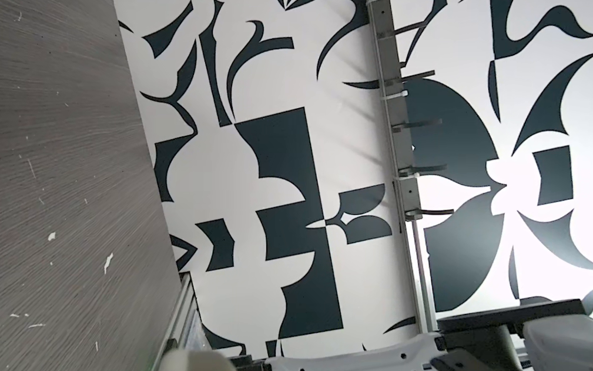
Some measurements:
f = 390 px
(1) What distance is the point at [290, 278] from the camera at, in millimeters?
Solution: 806 millimeters
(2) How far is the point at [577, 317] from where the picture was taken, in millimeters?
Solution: 402 millimeters
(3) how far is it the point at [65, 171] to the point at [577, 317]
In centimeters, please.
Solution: 47.7 centimeters
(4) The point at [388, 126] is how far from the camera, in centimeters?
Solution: 76.6 centimeters
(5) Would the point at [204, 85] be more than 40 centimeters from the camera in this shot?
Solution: yes
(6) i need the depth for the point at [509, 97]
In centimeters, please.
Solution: 79.8 centimeters
